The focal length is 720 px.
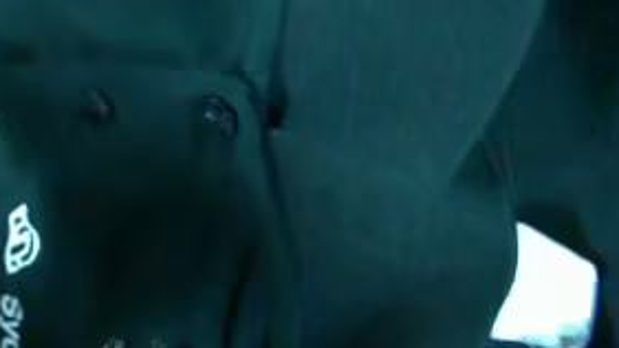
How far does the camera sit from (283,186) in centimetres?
18.6

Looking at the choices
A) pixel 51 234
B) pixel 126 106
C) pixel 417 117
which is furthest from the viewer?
pixel 51 234

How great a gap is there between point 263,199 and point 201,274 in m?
0.032

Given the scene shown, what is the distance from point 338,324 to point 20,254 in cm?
10.6

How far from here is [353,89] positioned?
0.171 meters

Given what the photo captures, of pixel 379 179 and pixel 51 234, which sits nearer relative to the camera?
pixel 379 179

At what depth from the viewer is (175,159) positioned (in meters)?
0.195

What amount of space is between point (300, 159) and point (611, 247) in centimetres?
7.4

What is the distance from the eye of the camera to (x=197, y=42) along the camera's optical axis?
186 mm

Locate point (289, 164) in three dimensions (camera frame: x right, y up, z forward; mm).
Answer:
(-6, 3, 184)

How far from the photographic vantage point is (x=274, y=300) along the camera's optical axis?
0.637ft

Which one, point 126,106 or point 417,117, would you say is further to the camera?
point 126,106

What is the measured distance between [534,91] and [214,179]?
8.0 cm

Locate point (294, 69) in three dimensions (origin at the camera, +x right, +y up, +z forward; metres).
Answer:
(-0.004, 0.025, 0.175)

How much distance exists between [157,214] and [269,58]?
0.191 ft

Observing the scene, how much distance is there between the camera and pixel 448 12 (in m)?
0.159

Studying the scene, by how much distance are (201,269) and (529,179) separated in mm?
87

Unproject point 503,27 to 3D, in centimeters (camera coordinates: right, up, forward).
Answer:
(3.9, 3.1, 15.7)

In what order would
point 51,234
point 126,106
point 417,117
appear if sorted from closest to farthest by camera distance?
point 417,117
point 126,106
point 51,234

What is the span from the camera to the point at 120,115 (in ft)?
0.639

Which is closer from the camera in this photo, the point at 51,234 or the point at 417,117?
the point at 417,117

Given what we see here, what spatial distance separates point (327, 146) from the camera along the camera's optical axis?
7.06 inches

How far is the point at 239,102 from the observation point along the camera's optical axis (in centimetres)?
18.2
